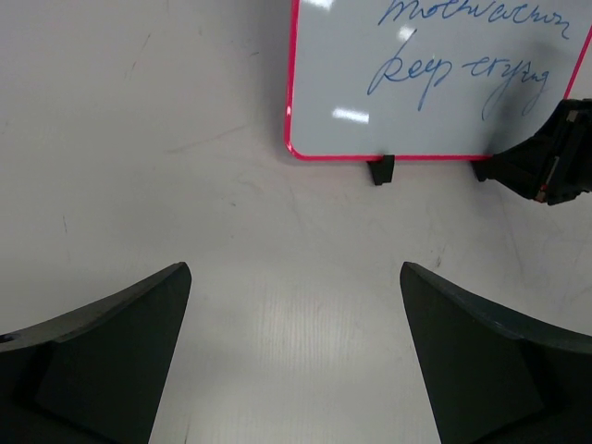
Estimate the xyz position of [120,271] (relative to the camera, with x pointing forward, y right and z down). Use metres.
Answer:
(0.319, -0.156, 0.039)

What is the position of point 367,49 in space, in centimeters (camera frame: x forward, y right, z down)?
(34.0, 6.6, -16.8)

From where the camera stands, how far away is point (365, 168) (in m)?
0.408

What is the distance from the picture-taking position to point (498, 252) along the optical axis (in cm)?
43.1

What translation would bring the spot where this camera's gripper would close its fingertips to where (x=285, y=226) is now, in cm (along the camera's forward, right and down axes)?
(21.9, -1.1, -1.9)

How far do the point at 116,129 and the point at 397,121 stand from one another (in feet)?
0.928

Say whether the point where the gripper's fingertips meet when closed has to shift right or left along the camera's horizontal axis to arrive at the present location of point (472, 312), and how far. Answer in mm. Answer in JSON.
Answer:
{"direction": "right", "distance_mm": 46}

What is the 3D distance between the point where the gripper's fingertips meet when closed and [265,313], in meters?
0.206

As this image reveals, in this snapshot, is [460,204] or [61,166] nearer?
[61,166]

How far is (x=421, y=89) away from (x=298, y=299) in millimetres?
250

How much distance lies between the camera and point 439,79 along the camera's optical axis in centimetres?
37.6

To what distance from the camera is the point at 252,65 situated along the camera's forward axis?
0.400 metres

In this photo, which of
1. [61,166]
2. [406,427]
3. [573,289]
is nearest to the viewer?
[61,166]

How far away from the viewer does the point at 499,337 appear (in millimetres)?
77

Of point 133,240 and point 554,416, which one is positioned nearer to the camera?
point 554,416

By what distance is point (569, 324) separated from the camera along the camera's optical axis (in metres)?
0.437

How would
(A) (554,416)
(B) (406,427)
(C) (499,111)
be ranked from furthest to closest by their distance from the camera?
(C) (499,111), (B) (406,427), (A) (554,416)

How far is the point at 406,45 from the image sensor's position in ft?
1.148

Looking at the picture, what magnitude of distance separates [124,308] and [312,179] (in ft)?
1.011

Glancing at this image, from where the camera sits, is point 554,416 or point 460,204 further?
point 460,204

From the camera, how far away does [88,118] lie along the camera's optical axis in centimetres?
34.1

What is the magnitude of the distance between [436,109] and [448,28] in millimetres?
78

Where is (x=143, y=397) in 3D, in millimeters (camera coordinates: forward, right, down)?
(106, -45, 50)

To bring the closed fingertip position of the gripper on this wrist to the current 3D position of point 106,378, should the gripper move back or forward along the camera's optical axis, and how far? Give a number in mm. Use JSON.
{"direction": "back", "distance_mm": 64}

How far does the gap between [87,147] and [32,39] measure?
121mm

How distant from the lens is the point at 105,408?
8.5 centimetres

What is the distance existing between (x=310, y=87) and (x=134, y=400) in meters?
0.305
